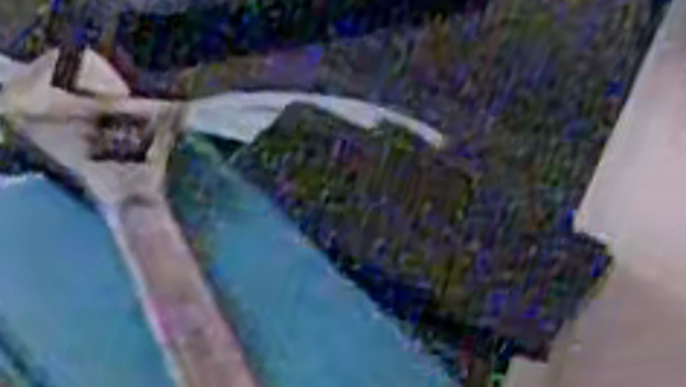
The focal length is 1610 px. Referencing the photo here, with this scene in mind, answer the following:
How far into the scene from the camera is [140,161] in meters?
0.636

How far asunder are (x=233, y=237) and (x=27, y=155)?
9.1 centimetres

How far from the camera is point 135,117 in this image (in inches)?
25.54

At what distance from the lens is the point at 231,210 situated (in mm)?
645

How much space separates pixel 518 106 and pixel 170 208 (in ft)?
0.675

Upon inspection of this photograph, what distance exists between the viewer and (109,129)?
2.093 ft

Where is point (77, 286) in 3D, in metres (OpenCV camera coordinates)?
(-0.099, 0.035, 0.598)

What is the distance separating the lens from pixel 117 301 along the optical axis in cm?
58.9

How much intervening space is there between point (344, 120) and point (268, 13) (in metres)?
0.168

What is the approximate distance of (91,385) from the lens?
0.566m

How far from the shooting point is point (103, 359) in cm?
57.6

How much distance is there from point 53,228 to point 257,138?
0.475 feet

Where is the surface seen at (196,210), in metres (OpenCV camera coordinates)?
(-0.058, 0.007, 0.632)

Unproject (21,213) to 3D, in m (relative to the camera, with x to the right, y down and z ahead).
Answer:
(-0.123, 0.008, 0.615)

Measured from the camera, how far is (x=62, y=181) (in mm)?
624

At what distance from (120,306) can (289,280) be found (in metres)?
0.076

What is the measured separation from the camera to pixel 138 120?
64.8cm

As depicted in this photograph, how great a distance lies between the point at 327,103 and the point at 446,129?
55mm
